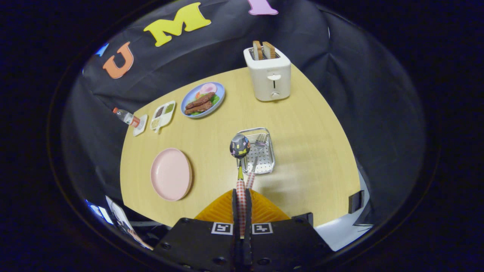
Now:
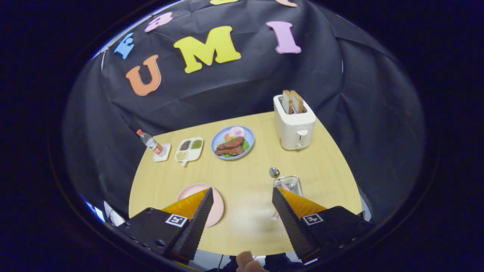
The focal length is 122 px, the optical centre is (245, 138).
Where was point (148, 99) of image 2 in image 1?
[124, 79]
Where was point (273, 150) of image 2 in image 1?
[246, 103]
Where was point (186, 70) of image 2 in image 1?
[157, 44]
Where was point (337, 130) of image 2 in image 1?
[327, 91]
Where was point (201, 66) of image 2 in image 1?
[171, 38]
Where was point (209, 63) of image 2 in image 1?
[179, 34]
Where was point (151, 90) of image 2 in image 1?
[125, 70]
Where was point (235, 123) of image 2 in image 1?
[207, 81]
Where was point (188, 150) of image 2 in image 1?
[161, 116]
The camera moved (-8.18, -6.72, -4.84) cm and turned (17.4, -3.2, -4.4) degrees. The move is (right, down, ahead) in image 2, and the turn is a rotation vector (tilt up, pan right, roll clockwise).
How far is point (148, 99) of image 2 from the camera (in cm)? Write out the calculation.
Same point in image 1: (124, 79)
Lens distortion: too large to triangulate
Depth ≈ 61.7 cm
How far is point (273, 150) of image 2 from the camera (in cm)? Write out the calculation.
Same point in image 1: (246, 103)
Lens distortion: too large to triangulate
Depth ≈ 49.0 cm
